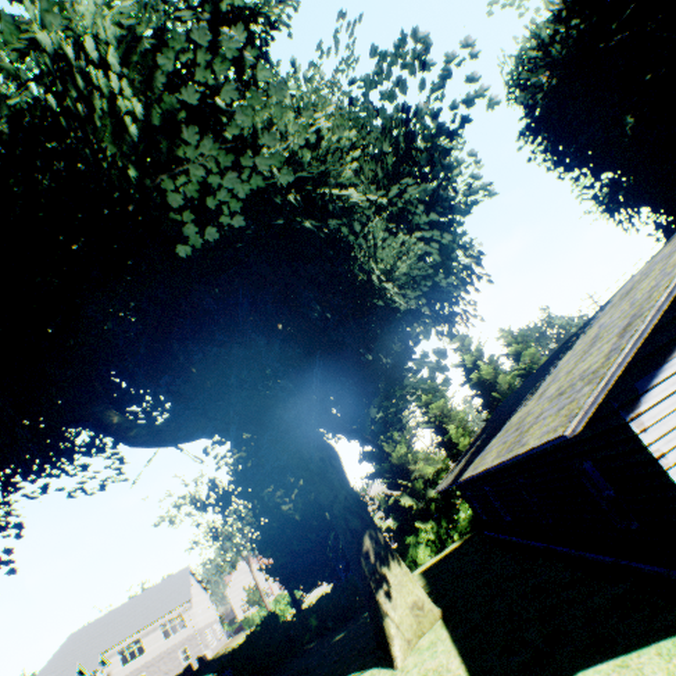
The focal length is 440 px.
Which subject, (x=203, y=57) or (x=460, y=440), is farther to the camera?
(x=460, y=440)

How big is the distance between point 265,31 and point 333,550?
113 feet

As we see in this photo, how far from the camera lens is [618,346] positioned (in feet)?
23.5

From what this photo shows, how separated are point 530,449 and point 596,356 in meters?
2.35

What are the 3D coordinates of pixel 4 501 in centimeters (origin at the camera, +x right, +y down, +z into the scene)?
(-1484, 745, 2071)

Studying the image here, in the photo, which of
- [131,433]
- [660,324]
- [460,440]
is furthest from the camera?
[460,440]

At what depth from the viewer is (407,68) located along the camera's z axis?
50.6 ft

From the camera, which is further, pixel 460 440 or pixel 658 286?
pixel 460 440

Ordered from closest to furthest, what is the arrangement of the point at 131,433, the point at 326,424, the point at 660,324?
the point at 660,324 → the point at 131,433 → the point at 326,424

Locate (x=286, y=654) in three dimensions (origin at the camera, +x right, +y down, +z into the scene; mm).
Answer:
(-3049, 19067, 25515)

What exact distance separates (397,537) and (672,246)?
2782 centimetres

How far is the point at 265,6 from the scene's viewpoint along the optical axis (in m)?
10.5

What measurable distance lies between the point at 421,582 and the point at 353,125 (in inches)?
867

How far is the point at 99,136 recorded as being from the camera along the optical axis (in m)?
7.05

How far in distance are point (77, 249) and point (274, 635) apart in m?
24.1

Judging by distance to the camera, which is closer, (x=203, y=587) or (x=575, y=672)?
(x=575, y=672)

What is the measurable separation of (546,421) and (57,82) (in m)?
10.1

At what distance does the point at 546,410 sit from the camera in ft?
30.4

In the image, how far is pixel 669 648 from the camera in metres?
6.10

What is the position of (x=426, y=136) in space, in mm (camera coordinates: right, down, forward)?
(2925, -6411, 14706)

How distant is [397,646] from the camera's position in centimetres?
1307

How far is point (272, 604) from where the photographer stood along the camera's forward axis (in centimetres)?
7447

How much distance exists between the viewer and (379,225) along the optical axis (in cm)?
1141
